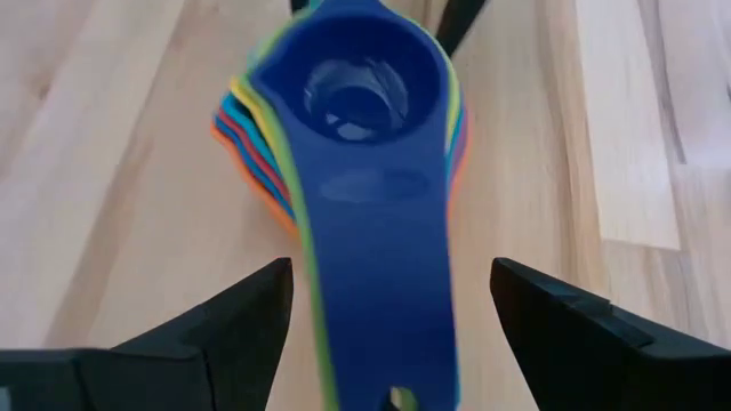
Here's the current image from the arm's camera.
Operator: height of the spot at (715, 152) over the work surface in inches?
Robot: 0.0
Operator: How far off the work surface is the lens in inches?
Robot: 6.5
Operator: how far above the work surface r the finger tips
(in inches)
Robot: 2.2
